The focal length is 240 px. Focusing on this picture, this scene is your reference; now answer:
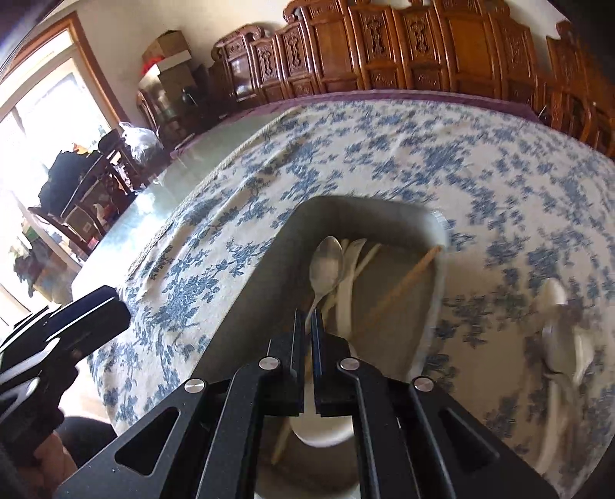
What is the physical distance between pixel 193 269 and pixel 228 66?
1.735m

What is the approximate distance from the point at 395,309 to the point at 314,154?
29.1cm

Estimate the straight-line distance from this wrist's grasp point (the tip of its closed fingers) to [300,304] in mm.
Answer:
69

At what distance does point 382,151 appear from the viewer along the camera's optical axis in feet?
1.029

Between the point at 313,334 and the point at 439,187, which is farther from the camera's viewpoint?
the point at 439,187

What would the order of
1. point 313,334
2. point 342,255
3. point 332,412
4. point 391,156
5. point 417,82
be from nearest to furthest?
point 332,412 → point 313,334 → point 342,255 → point 391,156 → point 417,82

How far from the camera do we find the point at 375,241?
0.204 m

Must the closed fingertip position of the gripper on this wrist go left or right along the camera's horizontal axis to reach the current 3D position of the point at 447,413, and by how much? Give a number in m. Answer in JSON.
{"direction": "right", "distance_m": 0.042}

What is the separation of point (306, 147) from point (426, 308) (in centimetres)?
33.9

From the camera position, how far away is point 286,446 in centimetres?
12.8

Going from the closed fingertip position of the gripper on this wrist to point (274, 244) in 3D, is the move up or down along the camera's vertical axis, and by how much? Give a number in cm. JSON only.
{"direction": "up", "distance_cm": 4.8}

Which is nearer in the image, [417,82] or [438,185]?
[438,185]

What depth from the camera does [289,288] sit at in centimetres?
20.2

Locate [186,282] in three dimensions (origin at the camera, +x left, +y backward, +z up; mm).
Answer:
(147, -265, -29)

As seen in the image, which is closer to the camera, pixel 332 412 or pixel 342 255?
pixel 332 412

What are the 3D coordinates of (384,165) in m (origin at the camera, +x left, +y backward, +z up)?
(-0.105, -0.288, 0.126)

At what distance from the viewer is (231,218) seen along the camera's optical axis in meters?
0.319

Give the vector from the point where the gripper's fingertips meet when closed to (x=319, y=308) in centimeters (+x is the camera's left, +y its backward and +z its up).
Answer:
(-0.9, -5.1, -0.2)

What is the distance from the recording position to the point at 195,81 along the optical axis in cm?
135.6

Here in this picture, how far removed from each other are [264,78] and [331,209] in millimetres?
1522

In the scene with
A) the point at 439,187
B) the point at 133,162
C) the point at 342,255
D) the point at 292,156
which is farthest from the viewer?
the point at 133,162

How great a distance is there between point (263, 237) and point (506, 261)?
0.258 m

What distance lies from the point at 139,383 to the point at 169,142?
1.661 meters

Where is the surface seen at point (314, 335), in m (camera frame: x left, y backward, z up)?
(-0.004, -0.100, -0.033)

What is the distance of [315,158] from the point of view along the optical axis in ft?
1.157

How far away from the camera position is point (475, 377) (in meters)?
0.118

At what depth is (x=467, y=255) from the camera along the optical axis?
0.579ft
